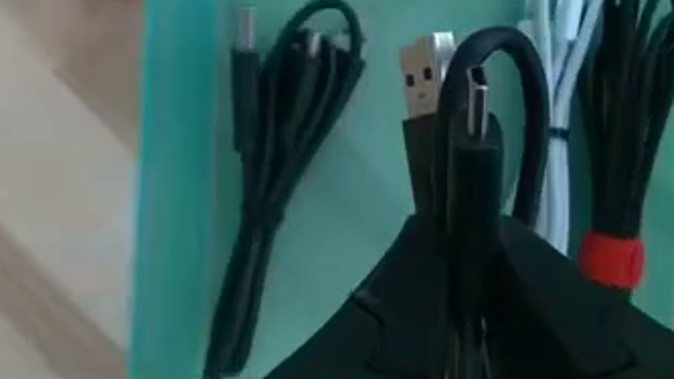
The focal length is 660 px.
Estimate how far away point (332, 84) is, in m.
0.211
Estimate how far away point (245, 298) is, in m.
0.209
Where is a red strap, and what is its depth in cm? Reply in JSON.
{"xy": [612, 256], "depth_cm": 21.5}
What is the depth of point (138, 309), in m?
0.213
